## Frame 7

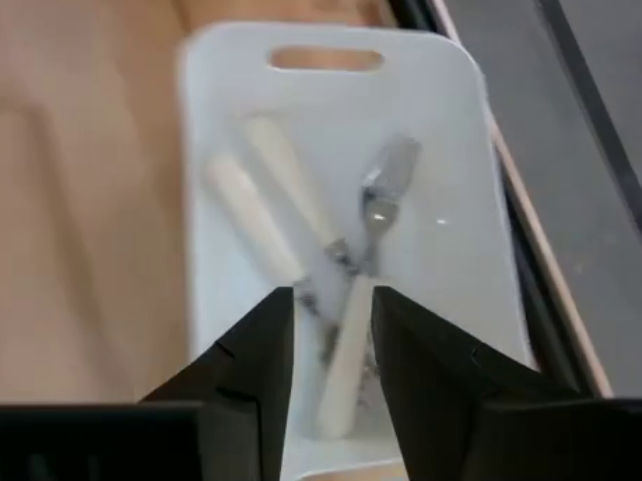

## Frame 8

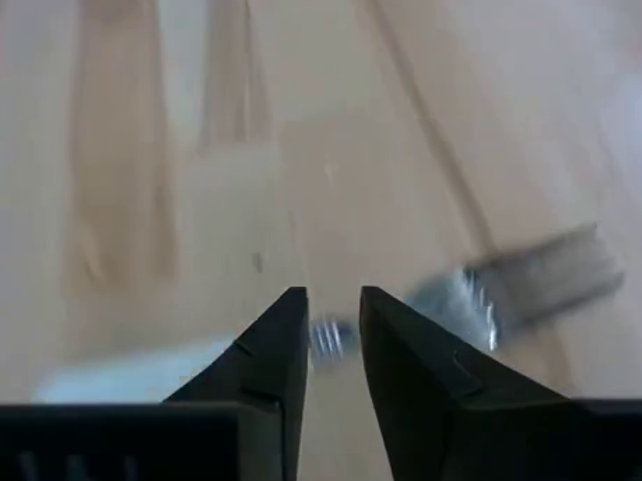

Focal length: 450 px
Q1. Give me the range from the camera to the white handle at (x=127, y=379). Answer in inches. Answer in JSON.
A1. {"value_in": 5.4}

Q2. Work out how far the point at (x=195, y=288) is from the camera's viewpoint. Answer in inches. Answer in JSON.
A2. {"value_in": 5.9}

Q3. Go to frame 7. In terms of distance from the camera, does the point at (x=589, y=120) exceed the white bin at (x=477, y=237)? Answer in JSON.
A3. {"value": true}

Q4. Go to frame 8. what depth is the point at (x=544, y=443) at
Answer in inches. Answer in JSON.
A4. {"value_in": 1.7}

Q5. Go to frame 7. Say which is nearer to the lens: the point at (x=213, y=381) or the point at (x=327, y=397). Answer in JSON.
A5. {"value": "point at (x=213, y=381)"}

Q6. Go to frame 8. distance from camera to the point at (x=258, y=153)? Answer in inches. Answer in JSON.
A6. {"value_in": 6.7}

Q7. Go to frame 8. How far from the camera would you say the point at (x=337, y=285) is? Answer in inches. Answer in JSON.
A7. {"value_in": 5.7}

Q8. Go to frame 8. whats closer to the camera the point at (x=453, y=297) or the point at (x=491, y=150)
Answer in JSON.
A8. {"value": "point at (x=453, y=297)"}

